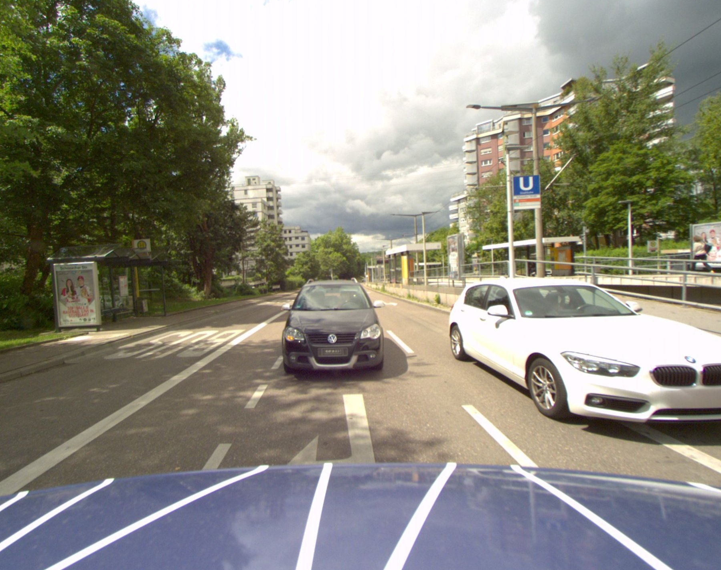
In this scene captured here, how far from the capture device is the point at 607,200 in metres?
43.0

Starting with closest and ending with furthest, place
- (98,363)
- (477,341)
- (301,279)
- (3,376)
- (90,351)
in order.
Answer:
(477,341) → (3,376) → (98,363) → (90,351) → (301,279)

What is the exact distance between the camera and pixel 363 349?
5358 mm

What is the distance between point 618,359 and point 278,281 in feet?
160

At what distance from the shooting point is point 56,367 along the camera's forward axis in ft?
22.2

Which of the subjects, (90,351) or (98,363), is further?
(90,351)

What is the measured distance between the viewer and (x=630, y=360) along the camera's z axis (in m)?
3.60

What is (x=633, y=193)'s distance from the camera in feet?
142

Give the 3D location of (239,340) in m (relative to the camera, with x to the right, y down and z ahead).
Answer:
(-3.43, 1.56, 9.94)

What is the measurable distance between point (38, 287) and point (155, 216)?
764cm

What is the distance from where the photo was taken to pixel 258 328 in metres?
12.2

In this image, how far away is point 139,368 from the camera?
22.9 ft

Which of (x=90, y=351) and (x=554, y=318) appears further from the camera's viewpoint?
(x=90, y=351)

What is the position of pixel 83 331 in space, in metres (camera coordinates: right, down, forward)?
(-8.75, 1.45, 10.74)

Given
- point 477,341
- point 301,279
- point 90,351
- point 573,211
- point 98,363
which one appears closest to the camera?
point 477,341

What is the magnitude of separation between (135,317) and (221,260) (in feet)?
47.5

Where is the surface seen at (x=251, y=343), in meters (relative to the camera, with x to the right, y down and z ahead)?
(-2.92, 1.55, 9.45)

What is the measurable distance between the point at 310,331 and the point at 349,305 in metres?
1.83

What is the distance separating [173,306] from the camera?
22.0 m

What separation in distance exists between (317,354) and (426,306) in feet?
43.2

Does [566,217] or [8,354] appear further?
[566,217]

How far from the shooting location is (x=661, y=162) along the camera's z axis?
130 feet

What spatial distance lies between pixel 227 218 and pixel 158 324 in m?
19.7
